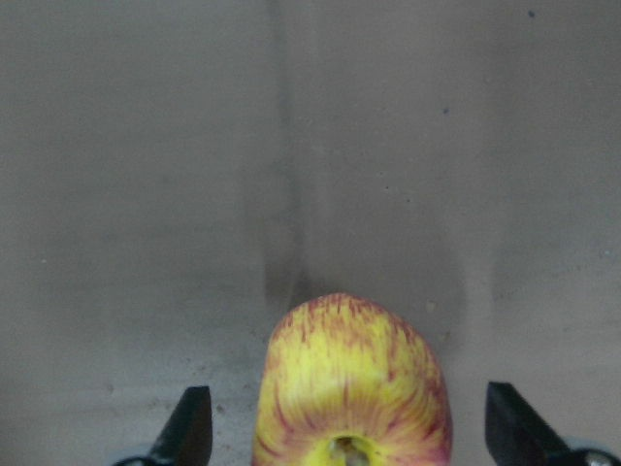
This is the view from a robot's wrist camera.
Input: In the gripper's frame of reference, is the apple up or down from the jaws' axis, and how much? A rough figure will do.
Output: Measured in the wrist cam image, the apple's vertical distance from the end effector's aim line is 18 mm up.
Input: So how far away from us is the apple in this picture? A rough figure will do.
Output: The estimated depth of the apple from the camera is 121 mm.
